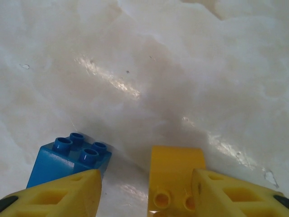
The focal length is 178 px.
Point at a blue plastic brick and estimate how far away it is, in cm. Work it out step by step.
Pixel: (68, 158)
Edges: (35, 162), (111, 152)
Size in the image = sqrt((111 - 35)^2 + (162 - 152)^2) = 77 px
Actual size ≈ 4.4 cm
Distance from the camera = focal length * actual size / size in the image = 178 * 4.4 / 77 = 10.2 cm
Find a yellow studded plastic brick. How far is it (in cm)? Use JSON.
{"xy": [173, 167], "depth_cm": 10.1}
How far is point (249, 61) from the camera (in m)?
0.110
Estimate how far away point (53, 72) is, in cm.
12.1
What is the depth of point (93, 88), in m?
0.119
